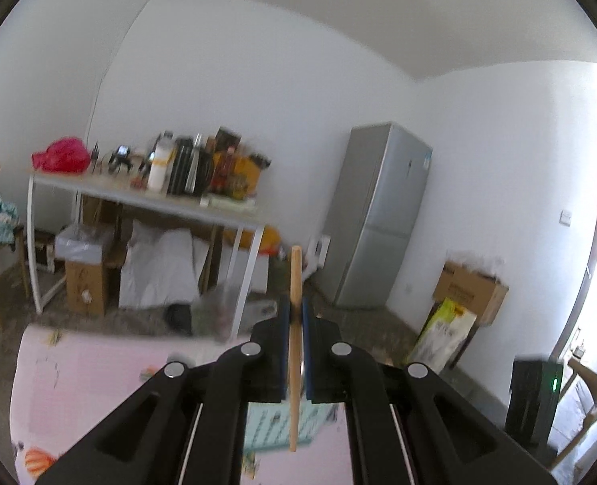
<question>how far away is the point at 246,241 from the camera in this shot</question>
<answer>I'd say 1.93 m.</answer>
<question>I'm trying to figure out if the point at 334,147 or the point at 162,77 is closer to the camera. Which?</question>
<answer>The point at 162,77, I think.</answer>
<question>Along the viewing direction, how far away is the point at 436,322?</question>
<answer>The depth is 1.33 m.</answer>
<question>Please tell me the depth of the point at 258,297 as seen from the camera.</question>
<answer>About 1.79 m from the camera.</answer>
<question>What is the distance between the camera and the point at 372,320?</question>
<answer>Roughly 2.00 m from the viewpoint.</answer>
